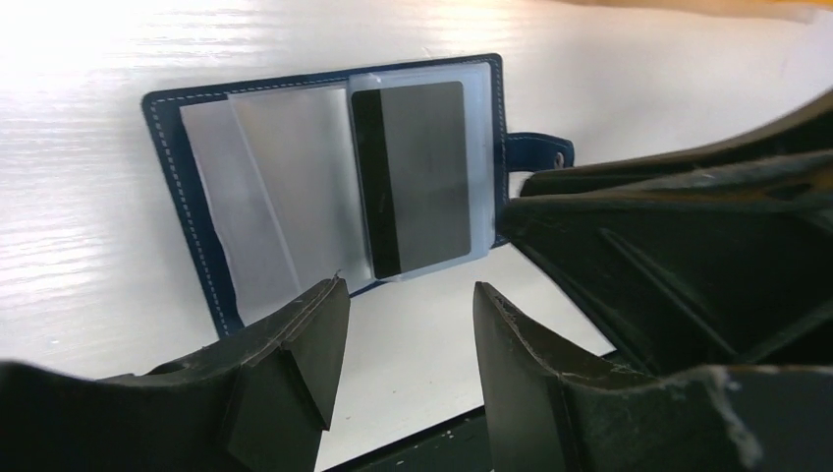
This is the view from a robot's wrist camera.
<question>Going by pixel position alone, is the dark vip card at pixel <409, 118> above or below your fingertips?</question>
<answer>above</answer>
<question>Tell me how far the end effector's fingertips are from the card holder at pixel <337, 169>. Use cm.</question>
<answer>around 7.3 cm</answer>
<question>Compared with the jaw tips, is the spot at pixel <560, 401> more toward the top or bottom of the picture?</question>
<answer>bottom</answer>
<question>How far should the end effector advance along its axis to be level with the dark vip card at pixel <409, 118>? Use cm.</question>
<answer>around 8.1 cm</answer>
